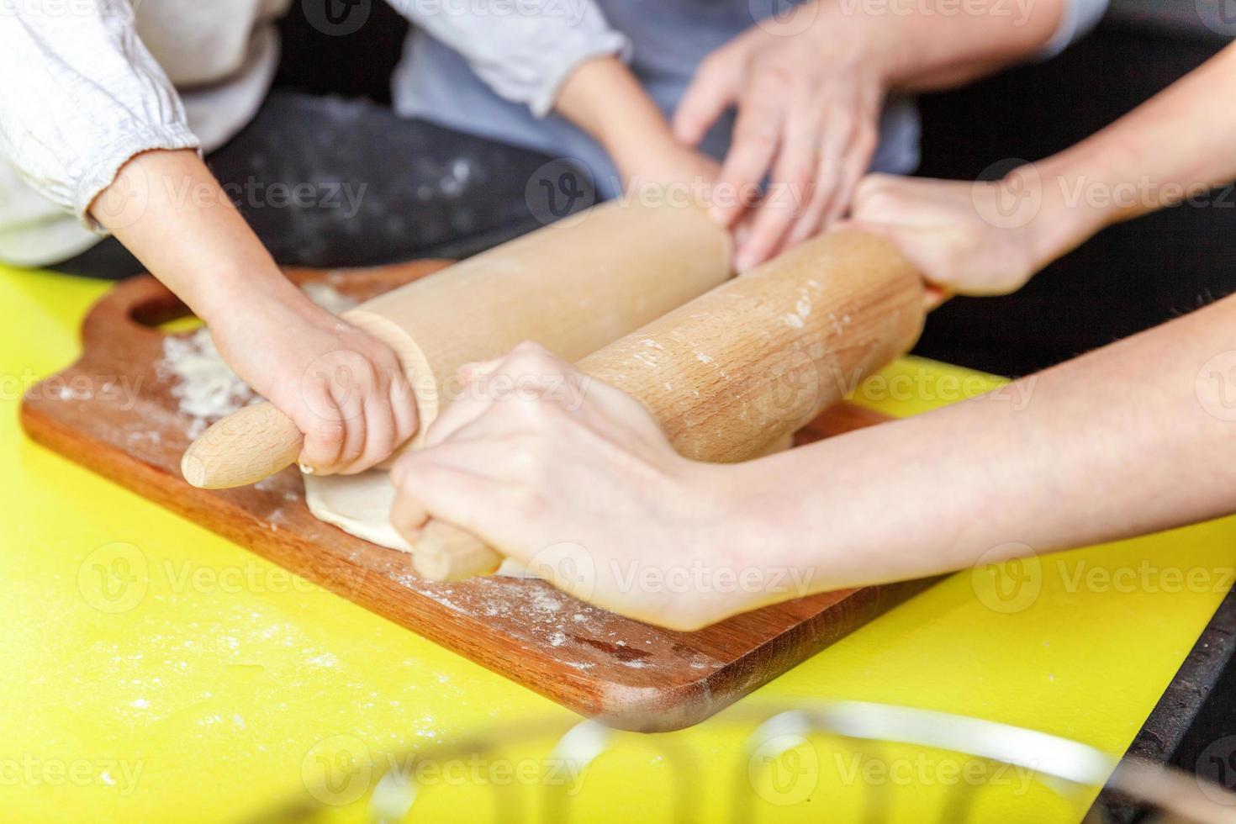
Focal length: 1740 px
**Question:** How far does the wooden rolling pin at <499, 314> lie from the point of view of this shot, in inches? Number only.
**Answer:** 34.2

